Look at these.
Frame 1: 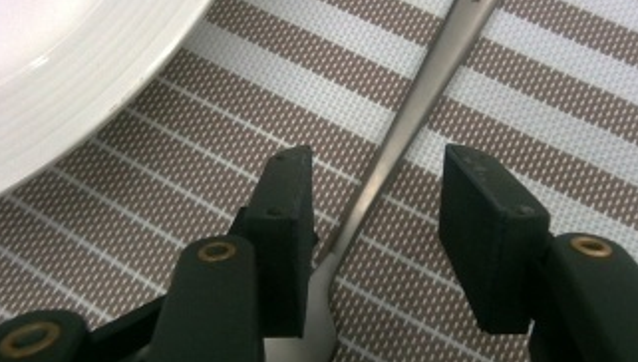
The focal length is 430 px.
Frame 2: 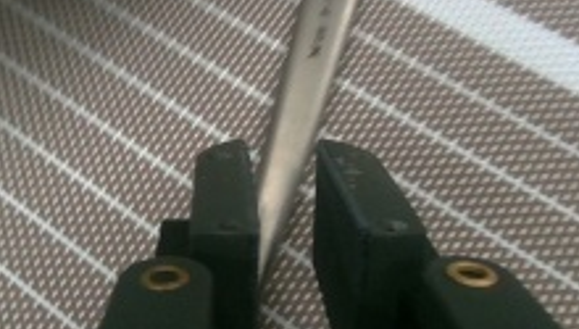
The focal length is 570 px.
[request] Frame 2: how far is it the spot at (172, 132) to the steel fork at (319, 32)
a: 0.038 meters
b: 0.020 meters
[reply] a
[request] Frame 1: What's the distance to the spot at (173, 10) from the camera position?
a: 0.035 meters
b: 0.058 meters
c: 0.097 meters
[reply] c
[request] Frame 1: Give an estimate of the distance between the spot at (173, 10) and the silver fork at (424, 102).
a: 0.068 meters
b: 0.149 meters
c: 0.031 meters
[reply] a
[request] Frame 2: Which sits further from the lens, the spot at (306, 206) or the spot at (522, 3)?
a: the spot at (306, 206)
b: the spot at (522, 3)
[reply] b
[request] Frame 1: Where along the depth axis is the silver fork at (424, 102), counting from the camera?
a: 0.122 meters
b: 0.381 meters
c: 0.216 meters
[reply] a
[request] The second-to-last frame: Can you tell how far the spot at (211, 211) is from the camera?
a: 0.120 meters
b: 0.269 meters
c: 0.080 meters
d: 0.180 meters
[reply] a
